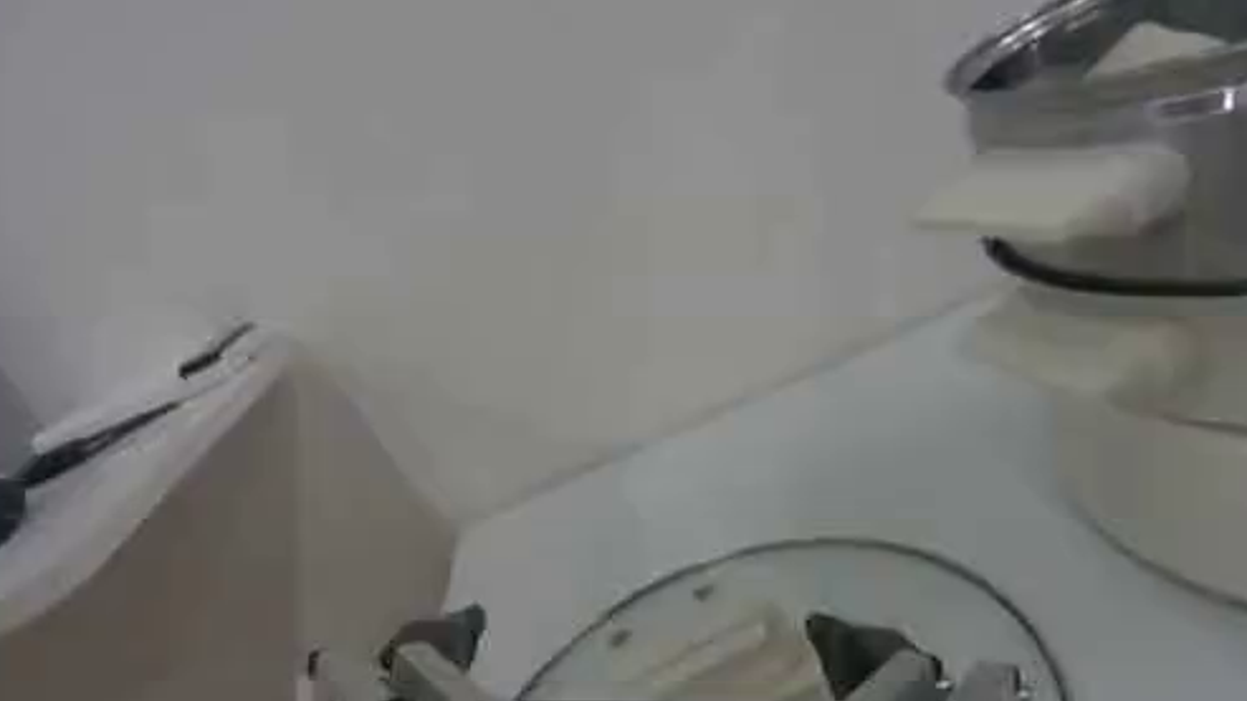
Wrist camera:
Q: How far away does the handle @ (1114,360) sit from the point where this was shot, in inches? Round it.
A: ~11 inches.
